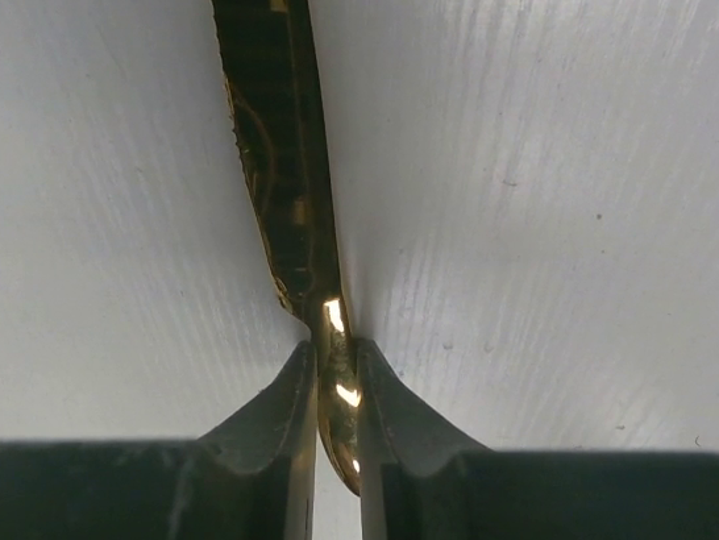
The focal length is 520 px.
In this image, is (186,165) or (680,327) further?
(680,327)

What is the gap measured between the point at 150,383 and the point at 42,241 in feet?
0.19

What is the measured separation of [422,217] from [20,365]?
13.3 centimetres

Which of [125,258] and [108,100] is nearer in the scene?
[108,100]

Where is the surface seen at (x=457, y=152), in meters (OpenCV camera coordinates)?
(0.021, -0.025, 0.111)

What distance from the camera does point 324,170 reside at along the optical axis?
0.11 meters

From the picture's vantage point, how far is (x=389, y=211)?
0.394 feet

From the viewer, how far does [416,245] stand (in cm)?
12.7

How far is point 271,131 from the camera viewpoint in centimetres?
10.4

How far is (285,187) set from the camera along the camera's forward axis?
0.366ft

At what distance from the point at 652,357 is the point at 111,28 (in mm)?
162

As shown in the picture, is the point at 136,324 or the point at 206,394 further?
the point at 206,394

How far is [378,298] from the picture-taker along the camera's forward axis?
138 mm

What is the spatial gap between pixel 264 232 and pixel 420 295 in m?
0.04

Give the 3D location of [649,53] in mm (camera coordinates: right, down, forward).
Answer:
(54, -40, 98)

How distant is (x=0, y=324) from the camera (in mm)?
144

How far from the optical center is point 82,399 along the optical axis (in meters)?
0.17

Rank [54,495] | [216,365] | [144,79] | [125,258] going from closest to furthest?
[54,495] → [144,79] → [125,258] → [216,365]

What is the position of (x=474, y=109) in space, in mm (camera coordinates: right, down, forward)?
(23, -32, 105)

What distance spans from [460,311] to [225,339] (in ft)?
0.22

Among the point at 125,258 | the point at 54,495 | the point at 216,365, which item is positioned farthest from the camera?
the point at 216,365

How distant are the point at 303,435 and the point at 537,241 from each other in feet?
0.25

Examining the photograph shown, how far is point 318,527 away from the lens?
2.10 inches
